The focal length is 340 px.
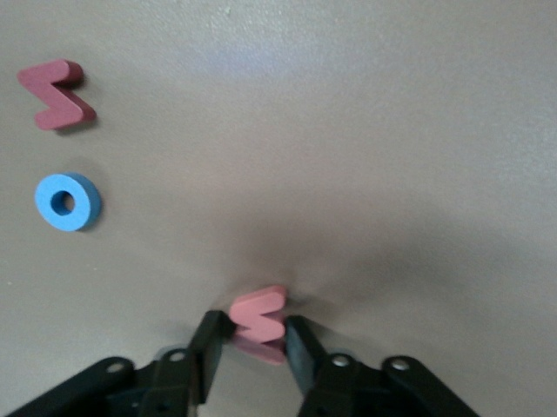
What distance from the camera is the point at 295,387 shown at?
162mm

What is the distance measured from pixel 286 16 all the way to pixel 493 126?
8.9 cm

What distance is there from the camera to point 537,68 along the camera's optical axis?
12.2 centimetres

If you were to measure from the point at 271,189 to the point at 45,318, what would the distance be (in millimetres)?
133

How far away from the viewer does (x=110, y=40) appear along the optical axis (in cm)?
13.5

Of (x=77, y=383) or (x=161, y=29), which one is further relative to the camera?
(x=161, y=29)

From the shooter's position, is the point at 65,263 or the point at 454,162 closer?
the point at 454,162

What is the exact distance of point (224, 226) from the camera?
148mm

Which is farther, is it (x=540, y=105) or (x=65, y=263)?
(x=65, y=263)

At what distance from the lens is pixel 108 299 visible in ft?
0.53

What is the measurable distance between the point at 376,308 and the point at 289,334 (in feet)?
0.13

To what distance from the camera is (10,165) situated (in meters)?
0.15

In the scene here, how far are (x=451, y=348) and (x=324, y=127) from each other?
4.45 inches

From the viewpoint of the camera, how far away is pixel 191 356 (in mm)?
119

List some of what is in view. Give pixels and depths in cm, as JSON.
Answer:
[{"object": "pink-red letter", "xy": [258, 315], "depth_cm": 14.7}]

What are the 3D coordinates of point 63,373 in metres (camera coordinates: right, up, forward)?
(-0.114, -0.086, 0.175)

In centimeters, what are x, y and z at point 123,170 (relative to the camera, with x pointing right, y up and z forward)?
(-6.9, 1.7, 14.7)

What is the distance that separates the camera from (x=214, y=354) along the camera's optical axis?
0.482 ft
